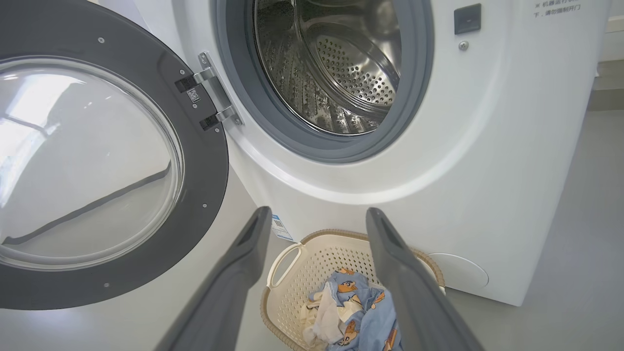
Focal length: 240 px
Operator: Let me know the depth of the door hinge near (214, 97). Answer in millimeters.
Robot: The depth is 470 millimeters.
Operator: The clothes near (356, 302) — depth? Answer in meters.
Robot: Around 0.437 meters.
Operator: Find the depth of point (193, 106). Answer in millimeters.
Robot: Looks like 443 millimeters.
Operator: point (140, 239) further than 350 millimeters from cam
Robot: yes
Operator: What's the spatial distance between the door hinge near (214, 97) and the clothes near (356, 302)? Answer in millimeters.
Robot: Somewhere around 474 millimeters.
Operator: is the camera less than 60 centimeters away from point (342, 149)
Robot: yes
